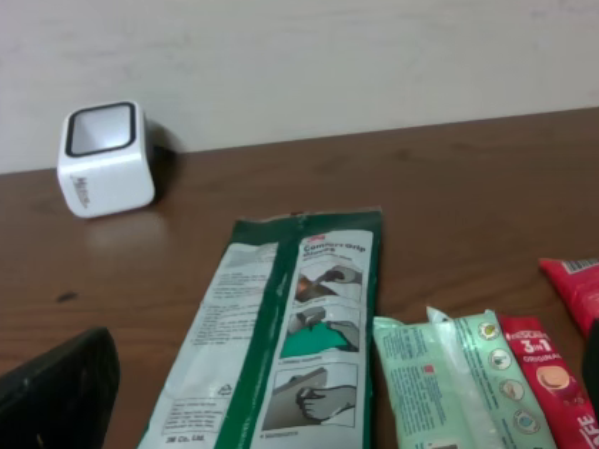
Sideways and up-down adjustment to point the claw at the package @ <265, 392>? left 4.5 cm and down 14.2 cm
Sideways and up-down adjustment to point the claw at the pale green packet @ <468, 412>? right 6.5 cm and down 13.1 cm
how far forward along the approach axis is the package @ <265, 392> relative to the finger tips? 12.3 cm
